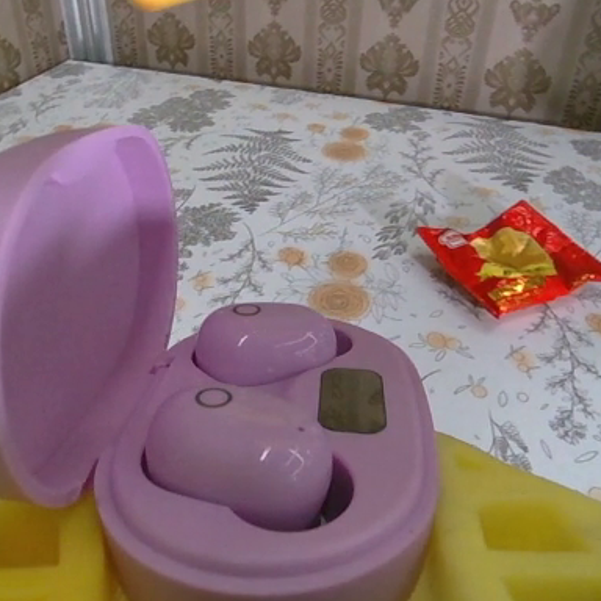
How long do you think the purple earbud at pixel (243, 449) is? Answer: 2cm
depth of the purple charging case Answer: 7cm
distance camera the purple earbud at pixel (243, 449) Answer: 6cm
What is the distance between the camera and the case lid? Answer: 7cm
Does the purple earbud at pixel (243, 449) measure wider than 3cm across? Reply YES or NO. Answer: NO
